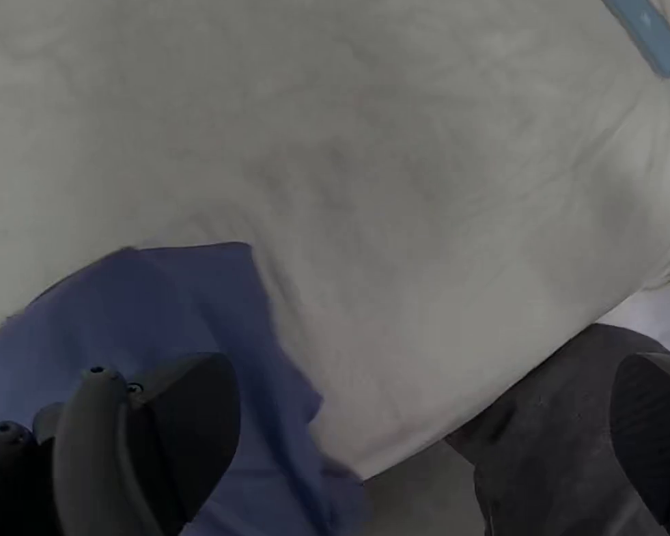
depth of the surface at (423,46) Roughly 25.1 cm.
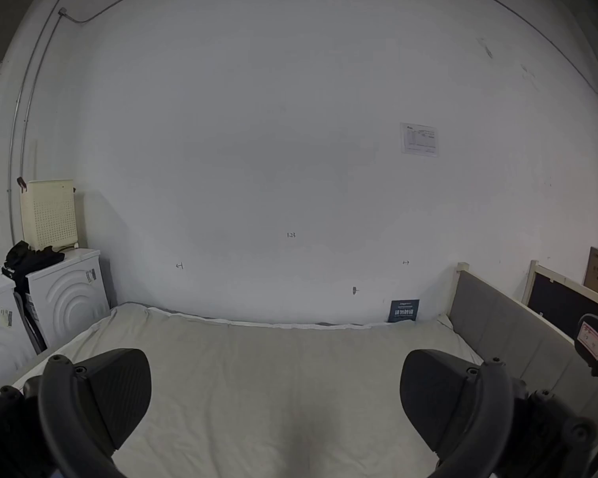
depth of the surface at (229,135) Roughly 102.1 cm.
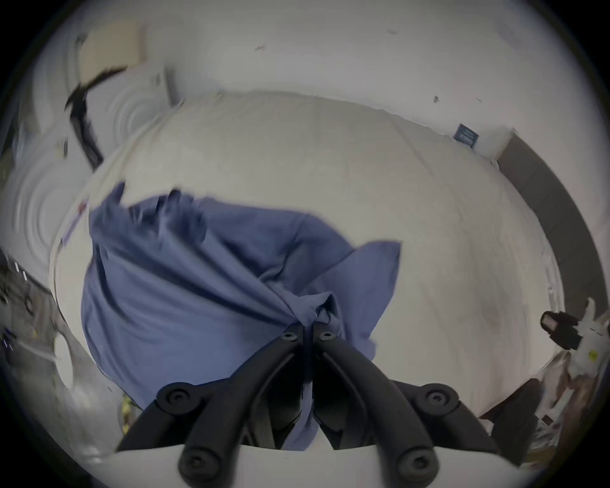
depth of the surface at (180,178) Roughly 38.1 cm.
